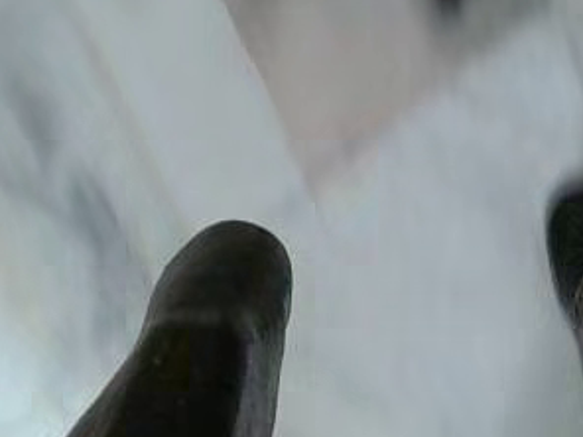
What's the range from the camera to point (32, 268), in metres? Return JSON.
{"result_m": 0.741}
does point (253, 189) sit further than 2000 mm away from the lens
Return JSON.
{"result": false}
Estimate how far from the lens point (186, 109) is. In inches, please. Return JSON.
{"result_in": 26.9}
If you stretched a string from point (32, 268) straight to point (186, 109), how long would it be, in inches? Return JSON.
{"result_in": 8.0}
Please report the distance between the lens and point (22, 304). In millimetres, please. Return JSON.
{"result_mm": 747}
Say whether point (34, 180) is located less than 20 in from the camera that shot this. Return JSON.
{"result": false}
